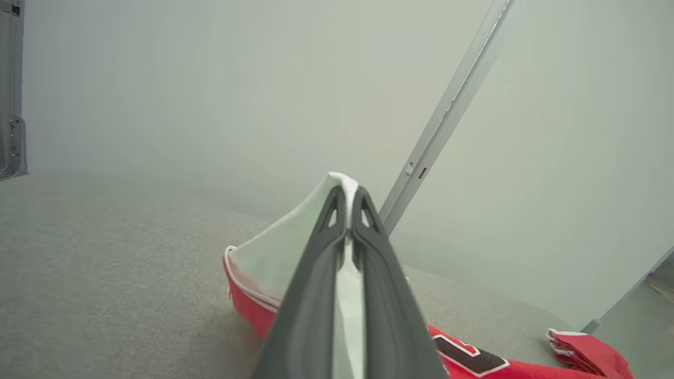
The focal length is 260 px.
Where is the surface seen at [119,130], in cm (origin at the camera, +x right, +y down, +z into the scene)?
(-55.6, -12.4, 63.1)

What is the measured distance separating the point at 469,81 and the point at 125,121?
865 millimetres

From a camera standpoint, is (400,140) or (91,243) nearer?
(91,243)

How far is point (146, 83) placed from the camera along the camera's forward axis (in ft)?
1.947

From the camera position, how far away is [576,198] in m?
0.764

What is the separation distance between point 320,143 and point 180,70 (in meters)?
0.371

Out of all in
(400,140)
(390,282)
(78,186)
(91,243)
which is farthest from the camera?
(400,140)

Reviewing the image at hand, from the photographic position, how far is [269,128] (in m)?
0.646

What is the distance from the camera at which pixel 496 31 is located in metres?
0.586

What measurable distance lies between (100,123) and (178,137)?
200mm

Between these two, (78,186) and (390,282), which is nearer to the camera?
(390,282)

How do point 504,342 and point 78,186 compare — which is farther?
point 504,342

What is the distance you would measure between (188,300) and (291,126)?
0.473 metres

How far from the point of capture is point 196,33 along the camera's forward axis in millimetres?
559

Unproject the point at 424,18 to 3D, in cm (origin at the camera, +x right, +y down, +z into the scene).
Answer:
(19.5, -36.3, 56.8)

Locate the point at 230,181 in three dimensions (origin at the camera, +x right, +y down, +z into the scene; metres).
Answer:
(-0.292, 0.006, 0.695)

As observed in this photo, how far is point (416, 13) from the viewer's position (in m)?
0.564

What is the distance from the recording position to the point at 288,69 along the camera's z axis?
0.597 m

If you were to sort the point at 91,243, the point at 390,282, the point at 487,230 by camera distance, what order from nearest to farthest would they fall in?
the point at 390,282 → the point at 91,243 → the point at 487,230

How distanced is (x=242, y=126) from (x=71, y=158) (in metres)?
0.482

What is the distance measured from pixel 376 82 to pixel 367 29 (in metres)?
0.116

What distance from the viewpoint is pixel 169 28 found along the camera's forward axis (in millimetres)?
552

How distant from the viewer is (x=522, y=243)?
82.0 cm
